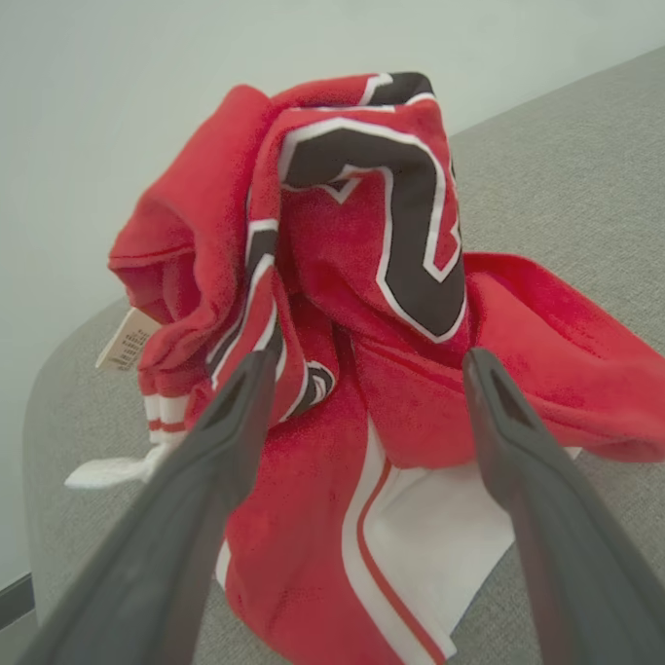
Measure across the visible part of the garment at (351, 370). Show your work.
Actual size: about 14.4 cm
Edges: (173, 163), (505, 548)
Size in the image = sqrt((505 - 173)^2 + (548 - 163)^2) = 508 px
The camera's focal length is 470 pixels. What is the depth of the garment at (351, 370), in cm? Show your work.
Depth = focal length * actual size / size in the image = 470 * 14.4 / 508 = 13.3 cm
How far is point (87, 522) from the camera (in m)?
0.214
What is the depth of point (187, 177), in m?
0.099
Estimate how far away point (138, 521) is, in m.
0.067
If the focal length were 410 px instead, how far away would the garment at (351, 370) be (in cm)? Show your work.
Depth = focal length * actual size / size in the image = 410 * 14.4 / 508 = 11.6 cm
